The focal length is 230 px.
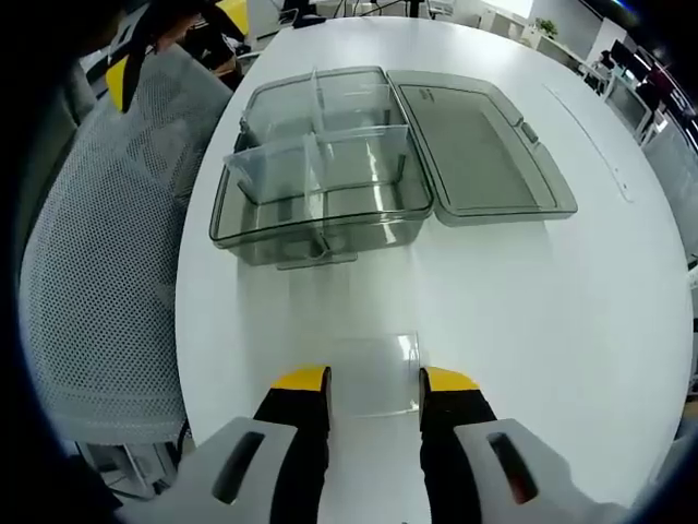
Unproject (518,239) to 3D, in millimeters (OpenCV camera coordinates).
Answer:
(116, -19, 147)

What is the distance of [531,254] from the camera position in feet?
0.47

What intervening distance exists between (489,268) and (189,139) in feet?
1.14

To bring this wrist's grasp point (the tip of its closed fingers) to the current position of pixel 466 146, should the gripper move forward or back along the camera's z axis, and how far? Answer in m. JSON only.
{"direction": "forward", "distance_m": 0.026}

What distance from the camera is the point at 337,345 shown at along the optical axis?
5.06 inches

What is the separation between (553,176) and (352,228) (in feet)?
0.53

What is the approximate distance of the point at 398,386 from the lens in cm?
12.0

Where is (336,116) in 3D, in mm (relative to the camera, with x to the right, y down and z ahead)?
(-23, -116, 152)

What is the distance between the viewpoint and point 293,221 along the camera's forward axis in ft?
0.50

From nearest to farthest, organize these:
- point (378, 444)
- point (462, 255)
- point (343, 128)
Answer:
point (378, 444), point (462, 255), point (343, 128)

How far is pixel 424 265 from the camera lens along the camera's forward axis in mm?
142

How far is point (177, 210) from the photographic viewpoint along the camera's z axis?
0.584ft

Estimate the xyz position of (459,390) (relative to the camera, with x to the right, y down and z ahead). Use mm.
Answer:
(37, 50, 77)

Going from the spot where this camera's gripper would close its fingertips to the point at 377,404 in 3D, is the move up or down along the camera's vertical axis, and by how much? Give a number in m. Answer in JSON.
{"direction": "down", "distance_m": 0.026}

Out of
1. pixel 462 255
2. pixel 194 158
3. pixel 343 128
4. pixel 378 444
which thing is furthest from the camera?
pixel 194 158

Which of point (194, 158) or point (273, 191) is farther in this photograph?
point (194, 158)

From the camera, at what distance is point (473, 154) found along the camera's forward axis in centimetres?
15.2

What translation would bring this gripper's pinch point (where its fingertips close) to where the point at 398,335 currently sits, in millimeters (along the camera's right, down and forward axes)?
(8, -14, 2)

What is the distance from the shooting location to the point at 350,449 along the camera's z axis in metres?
0.11

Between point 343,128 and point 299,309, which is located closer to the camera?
point 299,309

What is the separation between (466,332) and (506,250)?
67 millimetres

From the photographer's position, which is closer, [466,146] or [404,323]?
[404,323]

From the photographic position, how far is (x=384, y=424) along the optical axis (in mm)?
113

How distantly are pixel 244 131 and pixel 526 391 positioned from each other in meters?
0.27

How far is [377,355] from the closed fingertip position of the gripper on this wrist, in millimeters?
6

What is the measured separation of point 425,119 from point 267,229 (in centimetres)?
14.6

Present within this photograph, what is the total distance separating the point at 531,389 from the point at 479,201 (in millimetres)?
137
